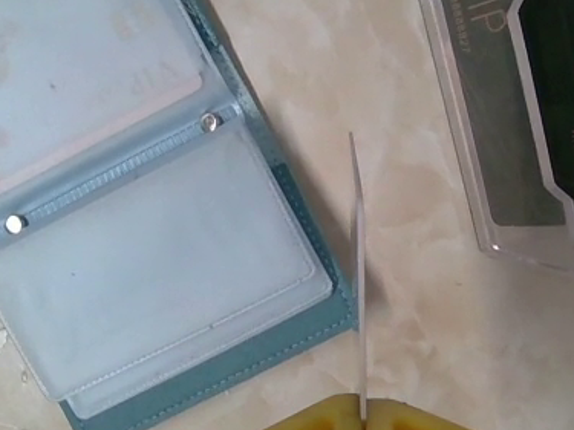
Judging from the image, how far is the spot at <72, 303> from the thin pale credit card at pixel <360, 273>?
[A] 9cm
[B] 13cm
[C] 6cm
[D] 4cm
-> [A] 9cm
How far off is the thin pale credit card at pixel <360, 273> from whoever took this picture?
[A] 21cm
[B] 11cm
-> [A] 21cm
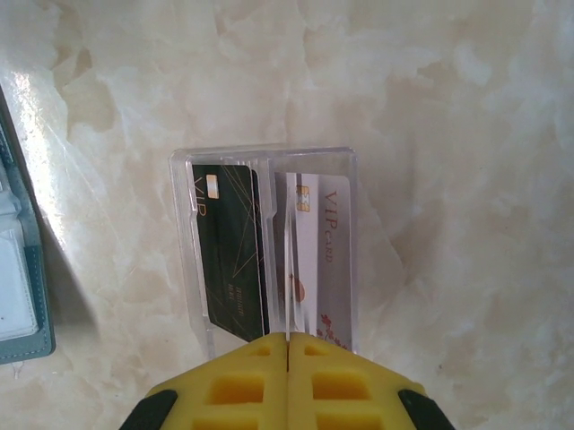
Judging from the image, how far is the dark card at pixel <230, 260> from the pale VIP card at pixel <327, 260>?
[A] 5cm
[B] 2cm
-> [A] 5cm
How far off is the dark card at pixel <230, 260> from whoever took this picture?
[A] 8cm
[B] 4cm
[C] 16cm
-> [C] 16cm
